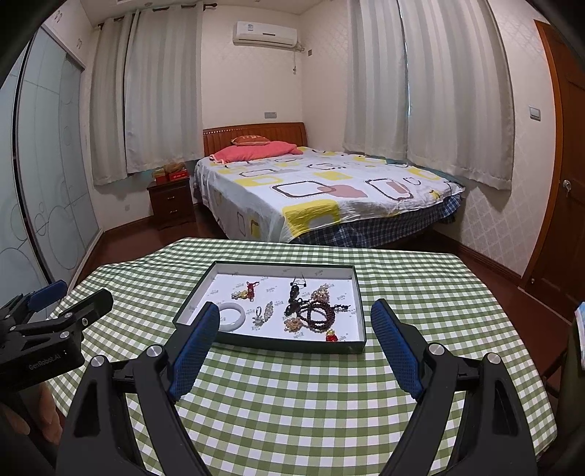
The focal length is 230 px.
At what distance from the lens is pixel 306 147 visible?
2672 millimetres

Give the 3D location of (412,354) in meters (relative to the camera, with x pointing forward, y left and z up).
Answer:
(0.072, -0.046, -0.043)

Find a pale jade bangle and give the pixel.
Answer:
(231, 316)

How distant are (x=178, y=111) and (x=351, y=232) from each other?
224.9cm

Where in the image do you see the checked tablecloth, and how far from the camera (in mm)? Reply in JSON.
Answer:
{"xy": [293, 402], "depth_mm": 250}

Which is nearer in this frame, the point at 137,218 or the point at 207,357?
the point at 207,357

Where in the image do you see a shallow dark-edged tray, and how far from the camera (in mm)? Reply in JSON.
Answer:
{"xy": [347, 293], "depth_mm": 450}

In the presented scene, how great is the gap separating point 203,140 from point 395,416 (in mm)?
2625

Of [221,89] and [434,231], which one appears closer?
[434,231]

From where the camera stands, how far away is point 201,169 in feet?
6.505

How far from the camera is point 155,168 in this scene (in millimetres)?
1964

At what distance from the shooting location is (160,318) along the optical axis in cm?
38.5

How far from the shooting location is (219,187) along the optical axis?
1370mm

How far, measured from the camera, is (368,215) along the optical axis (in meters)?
0.864

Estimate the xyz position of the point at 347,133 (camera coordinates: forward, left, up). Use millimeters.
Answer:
(2061, -528, 1139)

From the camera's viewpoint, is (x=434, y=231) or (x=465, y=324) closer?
(x=465, y=324)

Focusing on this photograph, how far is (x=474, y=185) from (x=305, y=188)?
1.283 metres

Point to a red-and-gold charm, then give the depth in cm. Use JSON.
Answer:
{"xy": [246, 290], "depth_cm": 47.0}

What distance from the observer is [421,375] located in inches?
2.48

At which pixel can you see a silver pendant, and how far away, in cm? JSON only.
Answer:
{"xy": [268, 310], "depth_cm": 41.4}

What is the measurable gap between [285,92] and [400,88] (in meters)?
1.664

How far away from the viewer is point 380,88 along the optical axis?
1519mm
